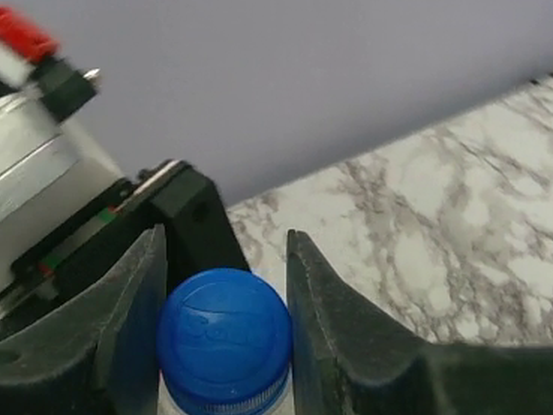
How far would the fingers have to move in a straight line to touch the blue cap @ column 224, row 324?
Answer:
1.4 inches.
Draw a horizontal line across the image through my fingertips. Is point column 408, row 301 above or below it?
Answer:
Below.
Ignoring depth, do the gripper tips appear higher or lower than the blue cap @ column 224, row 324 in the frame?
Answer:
Higher.
